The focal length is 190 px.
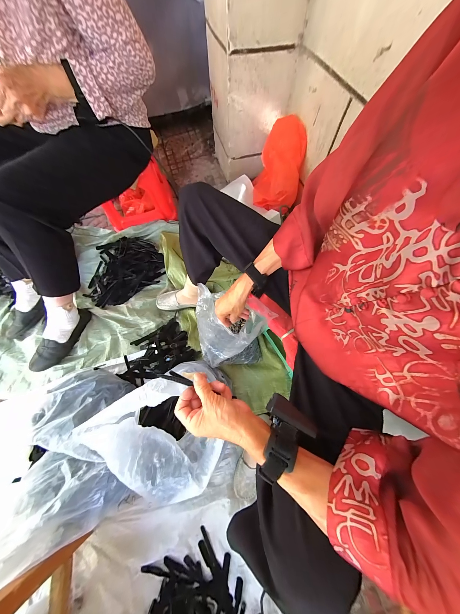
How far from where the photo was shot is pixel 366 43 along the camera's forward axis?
421 mm

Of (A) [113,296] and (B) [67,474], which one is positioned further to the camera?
(A) [113,296]

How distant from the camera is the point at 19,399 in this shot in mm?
653

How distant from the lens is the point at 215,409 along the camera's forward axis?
25.5 centimetres

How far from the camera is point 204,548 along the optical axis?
0.512 metres

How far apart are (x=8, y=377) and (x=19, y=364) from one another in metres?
0.050

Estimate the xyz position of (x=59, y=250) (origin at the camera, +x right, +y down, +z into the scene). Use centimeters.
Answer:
(-49.4, -16.3, 56.1)

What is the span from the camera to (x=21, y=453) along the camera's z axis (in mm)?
563

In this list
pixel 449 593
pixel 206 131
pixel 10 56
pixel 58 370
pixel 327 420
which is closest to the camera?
pixel 449 593

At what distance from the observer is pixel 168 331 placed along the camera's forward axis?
71.1 centimetres

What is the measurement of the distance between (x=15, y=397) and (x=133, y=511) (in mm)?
541

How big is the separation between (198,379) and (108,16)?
0.719 meters

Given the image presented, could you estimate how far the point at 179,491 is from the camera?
17.34 inches

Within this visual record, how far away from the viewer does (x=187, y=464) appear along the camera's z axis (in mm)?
456

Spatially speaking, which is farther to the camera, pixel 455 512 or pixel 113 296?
pixel 113 296

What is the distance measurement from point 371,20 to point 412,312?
64.5 centimetres

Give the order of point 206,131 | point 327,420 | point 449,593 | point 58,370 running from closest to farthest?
point 449,593 → point 327,420 → point 58,370 → point 206,131

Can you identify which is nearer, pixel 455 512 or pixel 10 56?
pixel 455 512

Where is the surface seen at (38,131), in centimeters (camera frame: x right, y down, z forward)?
(-50.7, -46.7, 51.5)

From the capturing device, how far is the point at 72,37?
0.402 meters

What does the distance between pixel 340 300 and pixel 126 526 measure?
790 millimetres

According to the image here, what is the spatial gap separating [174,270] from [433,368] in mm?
731

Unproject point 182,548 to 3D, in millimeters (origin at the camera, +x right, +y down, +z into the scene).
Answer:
(-125, 630, 505)
